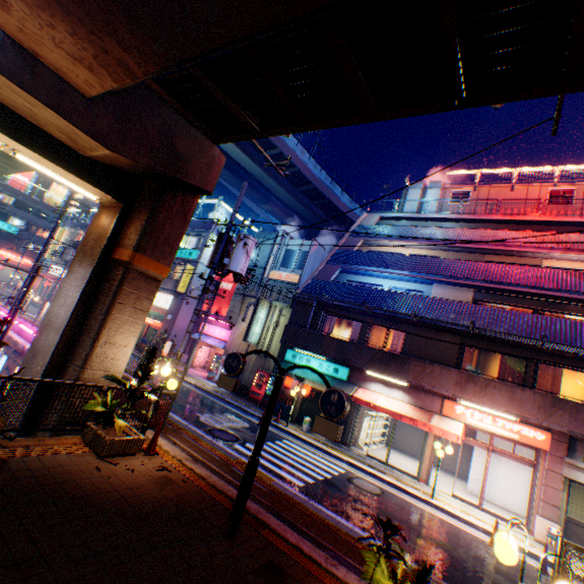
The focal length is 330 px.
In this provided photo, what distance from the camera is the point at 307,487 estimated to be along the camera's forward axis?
36.4 ft

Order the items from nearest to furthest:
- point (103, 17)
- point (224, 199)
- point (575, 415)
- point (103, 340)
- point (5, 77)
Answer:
point (103, 17)
point (5, 77)
point (103, 340)
point (575, 415)
point (224, 199)

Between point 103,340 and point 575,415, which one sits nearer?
point 103,340

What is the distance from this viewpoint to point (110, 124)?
7.77 metres

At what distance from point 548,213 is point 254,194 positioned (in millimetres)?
33854

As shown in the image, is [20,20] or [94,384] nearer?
[20,20]

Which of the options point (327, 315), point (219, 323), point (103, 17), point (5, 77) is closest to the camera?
point (103, 17)

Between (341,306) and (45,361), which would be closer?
(45,361)

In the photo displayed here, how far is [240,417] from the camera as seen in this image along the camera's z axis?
17.4m

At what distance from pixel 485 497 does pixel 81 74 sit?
22648 millimetres

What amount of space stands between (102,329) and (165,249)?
9.61 ft

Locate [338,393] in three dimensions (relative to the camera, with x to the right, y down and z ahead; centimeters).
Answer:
(86, 187, 611)

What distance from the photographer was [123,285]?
371 inches

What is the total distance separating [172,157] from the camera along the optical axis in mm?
9236

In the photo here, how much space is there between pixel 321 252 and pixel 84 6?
2210cm

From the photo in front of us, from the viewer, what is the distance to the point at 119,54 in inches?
226

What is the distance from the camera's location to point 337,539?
791cm

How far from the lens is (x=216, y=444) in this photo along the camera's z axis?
11575 millimetres

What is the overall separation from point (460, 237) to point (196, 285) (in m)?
21.0

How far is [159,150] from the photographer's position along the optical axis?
8.90 metres

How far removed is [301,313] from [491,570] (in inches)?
535

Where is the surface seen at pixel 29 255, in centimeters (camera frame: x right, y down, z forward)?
(-4811, -684, 5919)

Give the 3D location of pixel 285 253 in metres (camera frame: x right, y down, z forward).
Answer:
(-0.50, -3.19, 26.28)
